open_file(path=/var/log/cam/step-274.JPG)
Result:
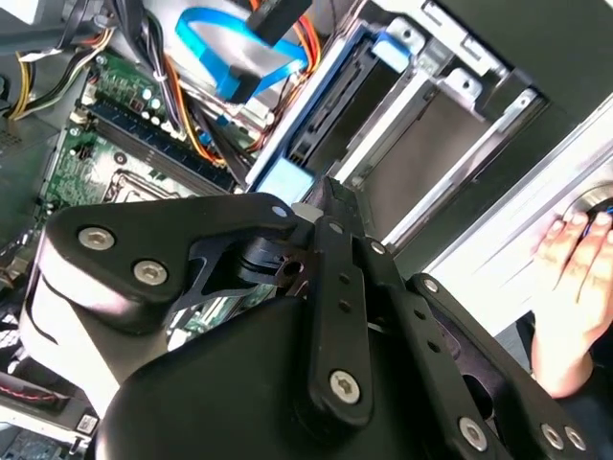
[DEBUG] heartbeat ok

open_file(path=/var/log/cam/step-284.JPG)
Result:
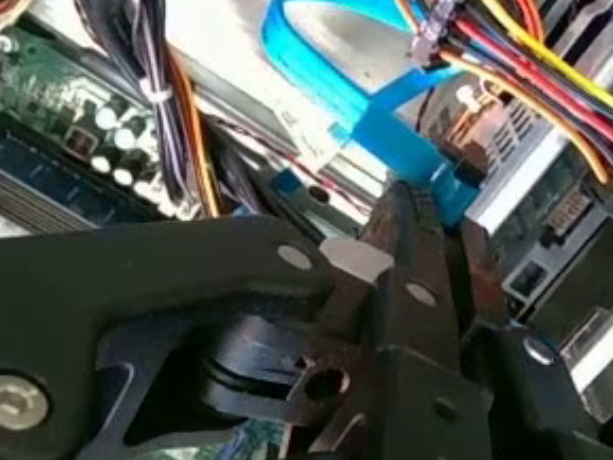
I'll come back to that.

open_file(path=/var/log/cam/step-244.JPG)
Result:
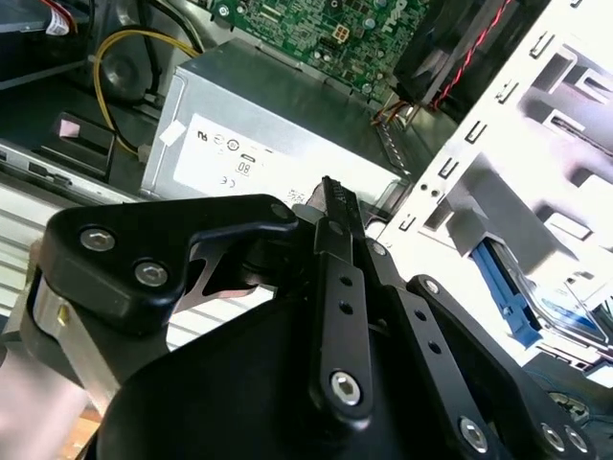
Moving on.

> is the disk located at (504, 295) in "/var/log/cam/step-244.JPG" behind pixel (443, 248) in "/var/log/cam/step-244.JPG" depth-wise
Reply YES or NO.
NO
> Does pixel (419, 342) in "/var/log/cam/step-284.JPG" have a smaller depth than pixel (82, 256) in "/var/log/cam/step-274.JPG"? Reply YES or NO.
NO
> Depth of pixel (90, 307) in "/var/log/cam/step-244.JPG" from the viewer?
2.9 in
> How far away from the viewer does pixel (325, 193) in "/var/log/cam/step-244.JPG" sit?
6.0 in
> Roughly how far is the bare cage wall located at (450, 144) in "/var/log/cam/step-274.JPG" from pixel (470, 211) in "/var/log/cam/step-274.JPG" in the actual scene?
2.7 in
